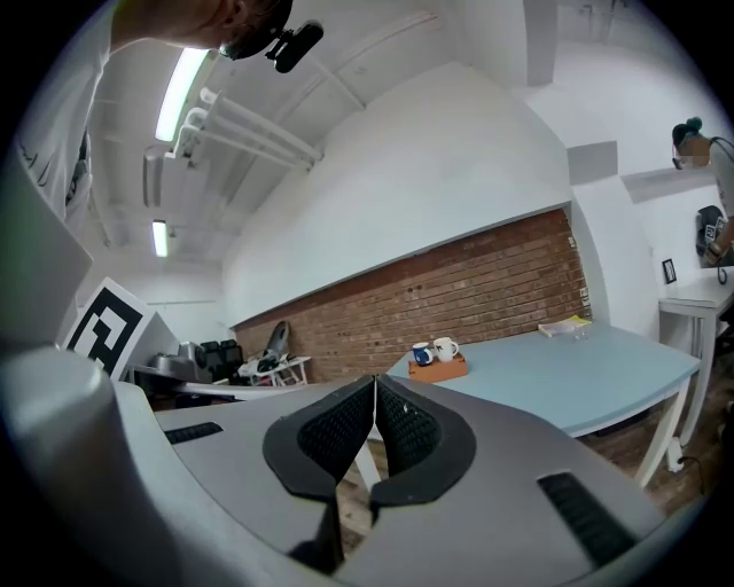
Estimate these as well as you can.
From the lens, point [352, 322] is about 149.1cm away.
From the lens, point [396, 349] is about 127.5cm away.
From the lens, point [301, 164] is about 155.2cm away.
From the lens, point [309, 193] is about 161.4cm away.
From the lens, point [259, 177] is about 180.7cm away.
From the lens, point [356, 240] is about 129.1cm away.
